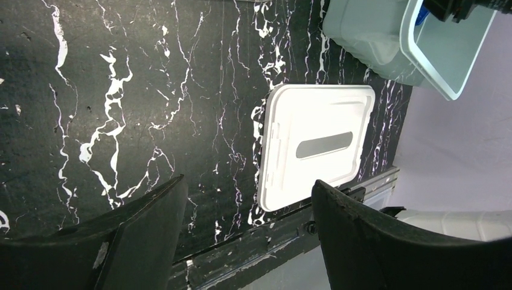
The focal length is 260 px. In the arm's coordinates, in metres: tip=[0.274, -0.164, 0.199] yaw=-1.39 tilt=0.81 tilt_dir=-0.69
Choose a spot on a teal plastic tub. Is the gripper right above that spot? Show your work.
Teal plastic tub: at (422, 55)
Going straight down, the gripper lands at: (143, 113)
Offset right in the picture: about 0.302 m
Offset up in the picture: about 0.057 m
Picture right, in the arm's axes = (cos(yaw), sin(yaw)) = (cos(-1.39), sin(-1.39)) = (0.180, -0.984)
Picture up, in the arm's axes = (-sin(yaw), cos(yaw)) = (0.984, 0.180)
Move = offset right * picture right + offset up * picture up = 0.302 * (0.180, -0.984) + 0.057 * (0.984, 0.180) = (0.110, -0.287) m
Goal = tip + move = (0.274, -0.164) + (0.110, -0.287) = (0.384, -0.451) m
Length of the move = sqrt(0.110^2 + (-0.287)^2) = 0.307 m
Lined up (within 0.02 m)? 0.307 >= 0.02, so no
